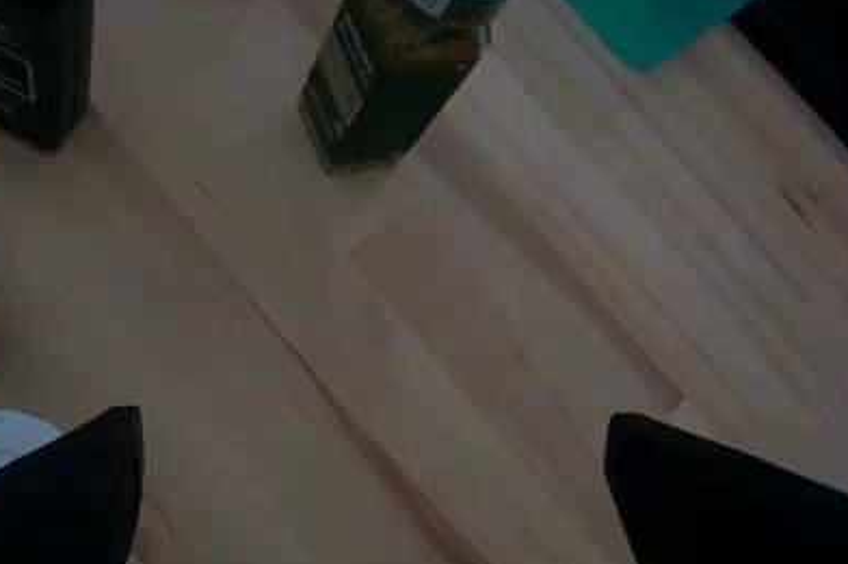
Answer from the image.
(1) right or left: the green-lidded jar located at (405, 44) position relative to gripper in the photo?
Solution: Right
(2) what vertical direction in the picture gets the gripper closer to the green-lidded jar, down or up?
Solution: Up
